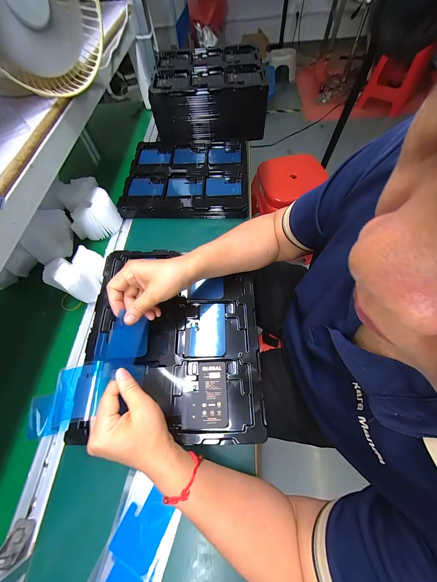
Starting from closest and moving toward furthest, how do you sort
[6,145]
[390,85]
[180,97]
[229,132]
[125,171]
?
1. [6,145]
2. [180,97]
3. [229,132]
4. [125,171]
5. [390,85]

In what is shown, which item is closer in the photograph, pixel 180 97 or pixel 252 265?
pixel 252 265

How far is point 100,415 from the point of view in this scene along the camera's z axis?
0.23m

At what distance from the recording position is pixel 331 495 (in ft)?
1.63

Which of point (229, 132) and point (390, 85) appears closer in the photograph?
point (229, 132)

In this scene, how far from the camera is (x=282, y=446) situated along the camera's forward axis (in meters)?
0.59

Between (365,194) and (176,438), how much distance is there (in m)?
0.37

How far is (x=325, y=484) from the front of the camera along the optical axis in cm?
51.3

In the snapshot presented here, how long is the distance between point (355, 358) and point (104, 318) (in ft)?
1.21

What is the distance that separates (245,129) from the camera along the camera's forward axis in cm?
62.1

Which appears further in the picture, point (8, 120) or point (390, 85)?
point (390, 85)

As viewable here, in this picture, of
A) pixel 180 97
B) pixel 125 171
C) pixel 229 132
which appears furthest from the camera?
pixel 125 171

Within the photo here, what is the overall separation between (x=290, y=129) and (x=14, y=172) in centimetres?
209.8

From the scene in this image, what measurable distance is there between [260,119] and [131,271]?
606 millimetres

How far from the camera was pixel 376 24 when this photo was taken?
0.62 m

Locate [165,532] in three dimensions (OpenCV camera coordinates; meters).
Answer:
(-0.071, 0.323, 0.287)

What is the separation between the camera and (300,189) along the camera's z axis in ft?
3.68

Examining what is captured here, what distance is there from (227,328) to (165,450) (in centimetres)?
19.1

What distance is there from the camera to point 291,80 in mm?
1899

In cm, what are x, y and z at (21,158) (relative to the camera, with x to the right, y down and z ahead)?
(-27.8, -18.6, 30.3)

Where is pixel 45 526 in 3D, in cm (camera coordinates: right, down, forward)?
(-25.3, 34.5, 31.4)

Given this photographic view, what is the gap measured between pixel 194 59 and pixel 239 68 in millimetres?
160

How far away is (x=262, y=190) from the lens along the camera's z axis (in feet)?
3.09
